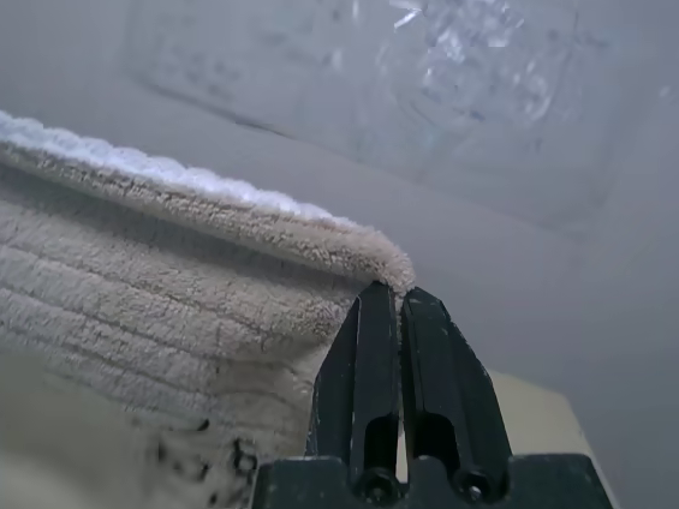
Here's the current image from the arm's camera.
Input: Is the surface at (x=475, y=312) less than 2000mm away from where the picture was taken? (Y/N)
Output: Y.
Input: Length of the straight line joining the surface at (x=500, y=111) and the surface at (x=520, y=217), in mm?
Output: They're about 296mm apart.
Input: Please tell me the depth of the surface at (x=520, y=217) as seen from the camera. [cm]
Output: Approximately 131.3cm.
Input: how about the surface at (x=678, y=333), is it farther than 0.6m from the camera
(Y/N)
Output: Y.
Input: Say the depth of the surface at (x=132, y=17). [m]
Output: Depth: 1.373m.
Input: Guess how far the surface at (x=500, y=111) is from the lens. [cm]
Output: I'd say 126.9cm.
